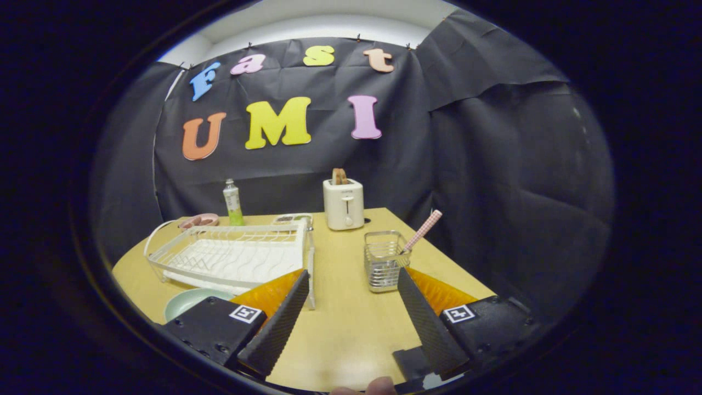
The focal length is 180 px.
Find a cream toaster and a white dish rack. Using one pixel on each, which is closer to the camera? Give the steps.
Cream toaster: at (344, 193), depth ≈ 55.5 cm
White dish rack: at (225, 258), depth ≈ 33.4 cm
Depths: 33.4 < 55.5
Answer: white dish rack
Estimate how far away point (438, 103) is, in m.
0.78
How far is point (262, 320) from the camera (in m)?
0.06
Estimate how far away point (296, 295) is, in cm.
10.1
